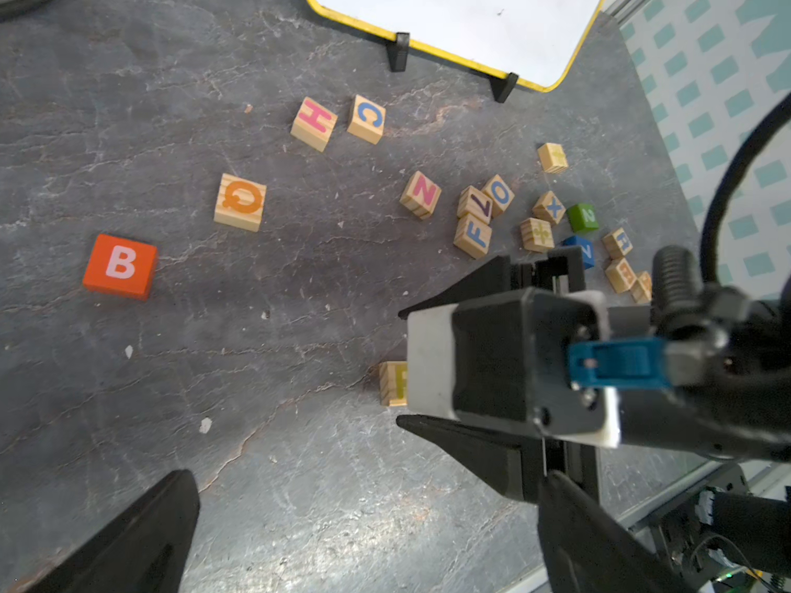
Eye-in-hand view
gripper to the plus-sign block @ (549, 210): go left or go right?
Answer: Right for the plus-sign block @ (549, 210).
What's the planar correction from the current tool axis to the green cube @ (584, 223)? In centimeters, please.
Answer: Move the gripper 26.3 centimeters right and 3.1 centimeters down.
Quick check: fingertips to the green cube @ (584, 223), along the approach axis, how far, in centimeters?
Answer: 34.6 centimeters from the fingertips.
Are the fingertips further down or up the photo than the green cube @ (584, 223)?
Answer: In the photo, the fingertips appear further down.
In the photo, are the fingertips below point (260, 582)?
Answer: No.
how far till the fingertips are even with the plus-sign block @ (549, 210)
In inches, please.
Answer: 13.0 inches in the pointing direction.
